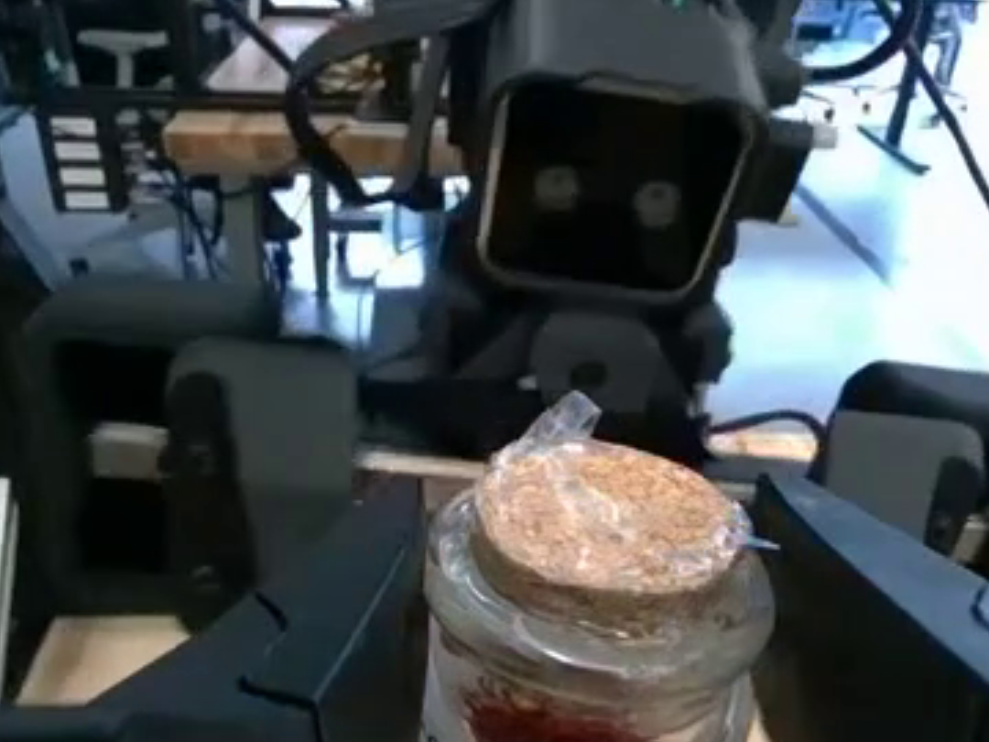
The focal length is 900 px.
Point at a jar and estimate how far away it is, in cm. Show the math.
Location: (597, 589)
Edges: (433, 630), (756, 653)
Span in the image = √((756 − 433)² + (653 − 630)²) = 324 px
Actual span ≈ 3.1 cm
Distance from the camera = focal length × actual span ÷ span in the image = 900 × 3.1 ÷ 324 = 8.6 cm
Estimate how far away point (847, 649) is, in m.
0.079
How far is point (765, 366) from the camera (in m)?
2.647
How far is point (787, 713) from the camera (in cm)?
9.2
